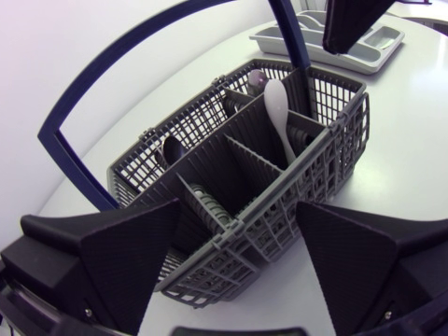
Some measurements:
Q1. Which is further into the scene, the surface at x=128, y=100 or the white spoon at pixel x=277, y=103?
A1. The surface at x=128, y=100

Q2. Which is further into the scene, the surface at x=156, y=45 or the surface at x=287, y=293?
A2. The surface at x=156, y=45

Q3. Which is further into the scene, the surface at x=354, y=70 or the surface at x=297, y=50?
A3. The surface at x=354, y=70

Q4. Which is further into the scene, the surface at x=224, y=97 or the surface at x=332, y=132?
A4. The surface at x=224, y=97

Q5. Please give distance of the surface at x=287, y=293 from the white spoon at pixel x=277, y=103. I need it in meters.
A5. 0.178 m

